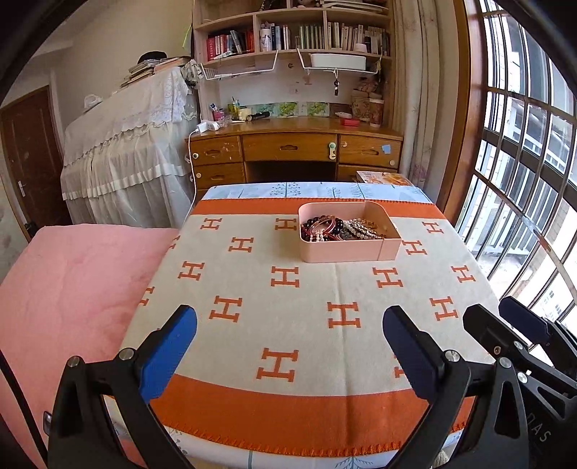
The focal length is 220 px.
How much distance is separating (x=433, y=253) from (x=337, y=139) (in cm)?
81.9

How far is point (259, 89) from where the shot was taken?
4.233 ft

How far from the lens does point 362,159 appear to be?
104.2cm

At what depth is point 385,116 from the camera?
3.663ft

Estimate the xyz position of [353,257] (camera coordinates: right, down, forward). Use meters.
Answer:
(0.116, 0.021, 0.375)

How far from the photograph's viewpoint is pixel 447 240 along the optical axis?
1.337 feet

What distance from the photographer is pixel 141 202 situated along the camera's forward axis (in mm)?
1250

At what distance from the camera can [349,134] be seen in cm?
96.7

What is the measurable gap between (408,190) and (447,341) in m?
0.491

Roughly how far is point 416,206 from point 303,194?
31.2 centimetres

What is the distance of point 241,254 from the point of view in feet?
1.349

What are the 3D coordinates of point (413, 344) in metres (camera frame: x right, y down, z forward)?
(0.053, 0.042, 0.076)

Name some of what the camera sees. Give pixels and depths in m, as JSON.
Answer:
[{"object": "orange-and-cream blanket", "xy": [310, 289], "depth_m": 0.342}]

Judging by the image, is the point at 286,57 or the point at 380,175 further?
the point at 286,57

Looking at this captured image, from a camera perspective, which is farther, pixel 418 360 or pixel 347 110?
pixel 347 110

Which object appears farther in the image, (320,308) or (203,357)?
(320,308)

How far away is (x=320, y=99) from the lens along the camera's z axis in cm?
130.6

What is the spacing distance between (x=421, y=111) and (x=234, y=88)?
1241 millimetres
